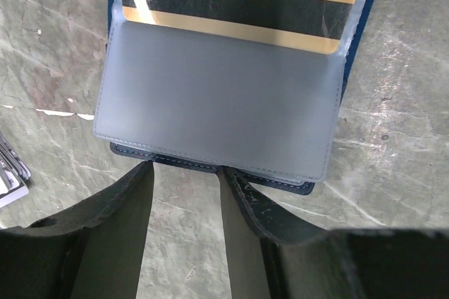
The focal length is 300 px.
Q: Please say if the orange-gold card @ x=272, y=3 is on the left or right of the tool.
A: right
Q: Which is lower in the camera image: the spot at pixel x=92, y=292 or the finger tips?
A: the spot at pixel x=92, y=292
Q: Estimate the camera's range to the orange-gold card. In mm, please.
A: 106
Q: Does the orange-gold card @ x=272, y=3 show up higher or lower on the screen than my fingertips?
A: higher
